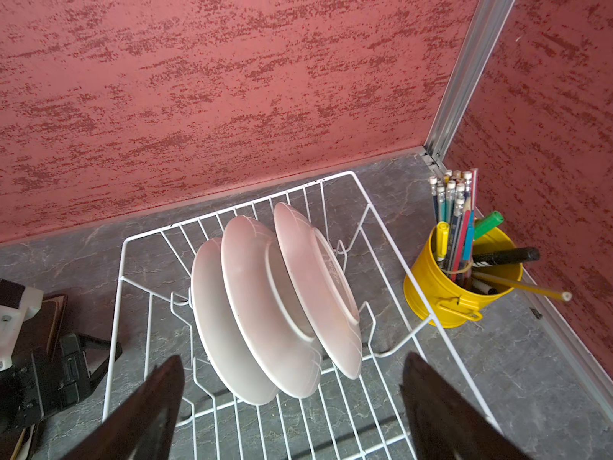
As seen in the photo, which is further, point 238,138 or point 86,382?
point 238,138

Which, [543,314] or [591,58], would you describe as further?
[543,314]

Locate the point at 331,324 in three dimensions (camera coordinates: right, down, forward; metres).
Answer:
(0.021, 0.077, 0.229)

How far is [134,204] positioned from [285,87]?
1.245 ft

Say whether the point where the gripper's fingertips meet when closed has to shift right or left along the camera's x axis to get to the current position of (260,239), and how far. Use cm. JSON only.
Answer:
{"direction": "left", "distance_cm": 4.4}

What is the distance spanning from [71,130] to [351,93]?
1.478 feet

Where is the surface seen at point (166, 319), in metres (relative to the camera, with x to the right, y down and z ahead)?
(-0.217, 0.128, 0.388)

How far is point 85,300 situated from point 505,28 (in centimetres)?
77.1

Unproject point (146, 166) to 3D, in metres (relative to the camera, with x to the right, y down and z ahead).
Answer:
(-0.293, -0.109, 0.450)

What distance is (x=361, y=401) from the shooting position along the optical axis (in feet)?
1.07

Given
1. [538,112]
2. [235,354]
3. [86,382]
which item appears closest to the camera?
[235,354]

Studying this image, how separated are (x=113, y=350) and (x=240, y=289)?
6.37 inches

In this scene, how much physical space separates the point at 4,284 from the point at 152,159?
10.09 inches

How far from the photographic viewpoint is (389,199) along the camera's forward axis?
0.49 meters

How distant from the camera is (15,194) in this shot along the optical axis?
0.42m

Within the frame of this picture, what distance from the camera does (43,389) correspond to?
244 mm

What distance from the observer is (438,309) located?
1.081ft

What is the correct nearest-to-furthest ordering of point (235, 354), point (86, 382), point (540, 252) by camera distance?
point (235, 354), point (86, 382), point (540, 252)

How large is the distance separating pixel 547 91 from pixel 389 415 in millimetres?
445

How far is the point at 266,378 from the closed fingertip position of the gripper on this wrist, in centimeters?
19.6

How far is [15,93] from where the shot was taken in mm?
313

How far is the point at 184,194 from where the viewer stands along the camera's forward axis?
526 mm

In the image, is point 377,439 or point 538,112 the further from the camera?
point 538,112

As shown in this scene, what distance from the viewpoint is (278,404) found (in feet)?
1.06

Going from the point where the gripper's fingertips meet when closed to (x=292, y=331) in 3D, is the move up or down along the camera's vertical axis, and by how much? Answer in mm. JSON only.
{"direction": "down", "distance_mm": 41}

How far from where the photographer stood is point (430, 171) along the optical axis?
1.706ft

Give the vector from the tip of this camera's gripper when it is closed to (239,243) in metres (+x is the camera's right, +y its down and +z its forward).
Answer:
(-0.059, -0.036, 0.158)
